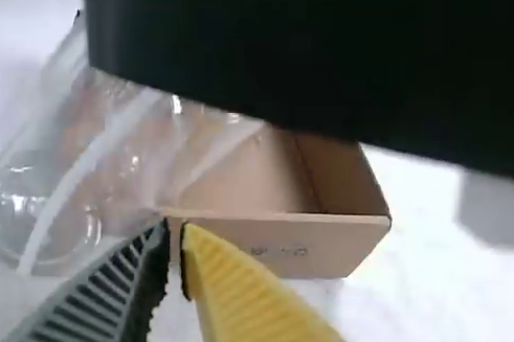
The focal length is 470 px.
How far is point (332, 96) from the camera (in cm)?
6.3
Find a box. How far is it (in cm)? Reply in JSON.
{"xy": [296, 199], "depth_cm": 28.4}
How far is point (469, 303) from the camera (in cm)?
26.1
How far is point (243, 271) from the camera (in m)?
0.106
